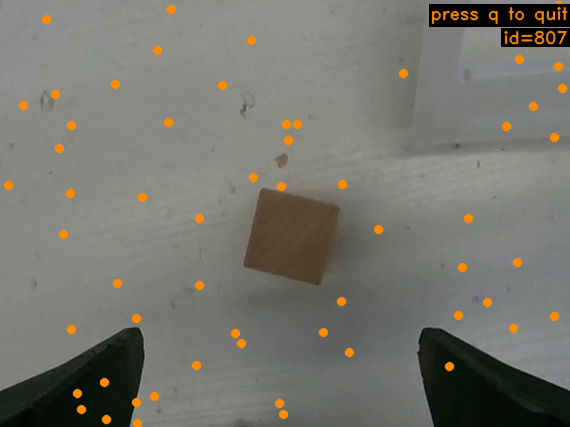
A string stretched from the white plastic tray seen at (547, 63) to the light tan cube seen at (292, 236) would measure 4 inches.
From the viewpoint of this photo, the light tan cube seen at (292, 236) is 7 inches away.
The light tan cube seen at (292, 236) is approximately 1 inch in width.
